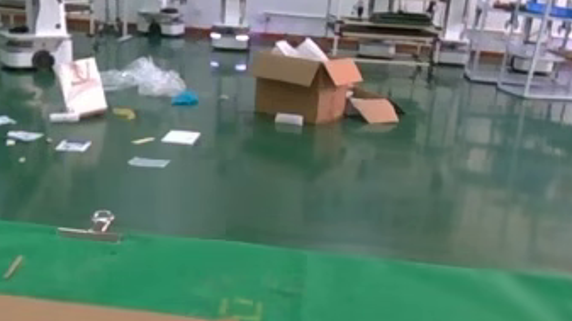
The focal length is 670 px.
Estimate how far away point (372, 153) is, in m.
3.661
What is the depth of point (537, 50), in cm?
494.6
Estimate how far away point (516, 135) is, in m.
4.114
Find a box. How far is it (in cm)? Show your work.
Location: (299, 87)
Edges: (256, 85), (346, 93)
Span in pixels = √((346 - 256)² + (93 - 85)²) = 90 px
Actual span ≈ 55.9 cm
Distance from the camera = focal length · actual span / span in pixels = 670 · 55.9 / 90 = 416.1 cm
